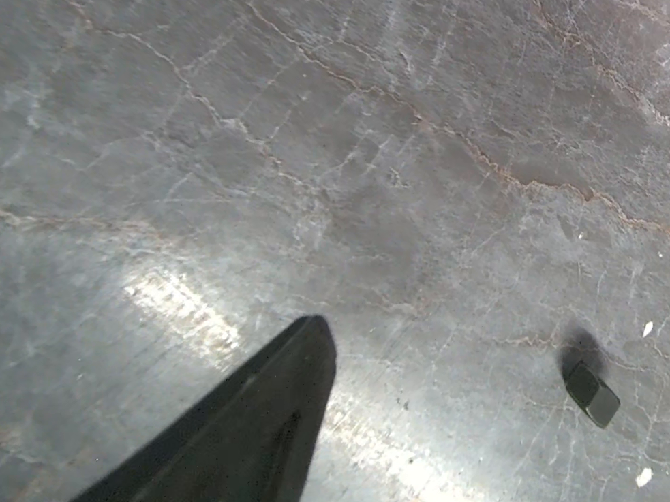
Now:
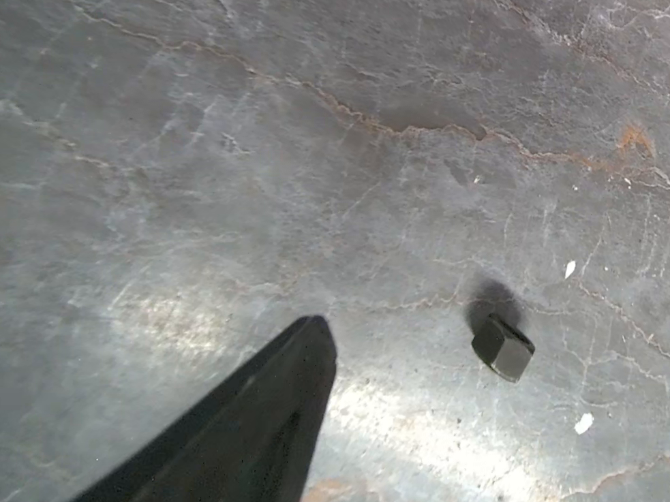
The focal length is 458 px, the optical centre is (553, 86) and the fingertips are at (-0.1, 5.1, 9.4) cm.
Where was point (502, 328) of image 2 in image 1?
[593, 375]
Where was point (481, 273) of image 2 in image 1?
[574, 321]
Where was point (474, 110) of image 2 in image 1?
[585, 173]
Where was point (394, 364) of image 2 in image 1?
[495, 393]
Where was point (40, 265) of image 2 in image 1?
[240, 262]
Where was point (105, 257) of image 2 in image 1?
[288, 261]
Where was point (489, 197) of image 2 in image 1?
[589, 253]
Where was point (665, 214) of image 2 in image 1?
out of view
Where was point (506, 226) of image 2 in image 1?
[599, 281]
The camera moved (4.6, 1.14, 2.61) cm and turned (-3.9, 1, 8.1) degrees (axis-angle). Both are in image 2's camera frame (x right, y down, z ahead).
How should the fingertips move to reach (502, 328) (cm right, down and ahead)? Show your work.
In image 1: (593, 375)
Lens distortion: small
Corrected for the turn = (593, 375) rotated by (3.9, -1, -8.1) degrees = (620, 325)
Parallax in x = 620 - 502 = 118 px
Pixels from centre = 620 - 553 = 67 px
Depth = (focal length * move right - pixels from centre * move ahead) / parallax = (458 * 4.6 - 67 * 2.61) / 118 = (2106.8 - 174.87) / 118 = 1931.93 / 118 = 16.4 cm
Right of the camera ~ -1.8 cm
Down from the camera ~ 8.1 cm
From the fingertips = (right, down, depth) - fingertips = (-1.8, 8.1, 16.4) - (-0.1, 5.1, 9.4) = (-1.7, 3.0, 7.0) cm
Between the fingers? no
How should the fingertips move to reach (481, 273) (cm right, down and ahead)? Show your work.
In image 1: (574, 321)
Lens distortion: small
Corrected for the turn = (574, 321) rotated by (3.9, -1, -8.1) degrees = (595, 278)
Parallax in x = 595 - 481 = 114 px
Pixels from centre = 595 - 553 = 42 px
Depth = (focal length * move right - pixels from centre * move ahead) / parallax = (458 * 4.6 - 42 * 2.61) / 114 = (2106.8 - 109.62) / 114 = 1997.18 / 114 = 17.5 cm
Right of the camera ~ -2.8 cm
Down from the camera ~ 6.7 cm
From the fingertips = (right, down, depth) - fingertips = (-2.8, 6.7, 17.5) - (-0.1, 5.1, 9.4) = (-2.7, 1.6, 8.1) cm
Between the fingers? no
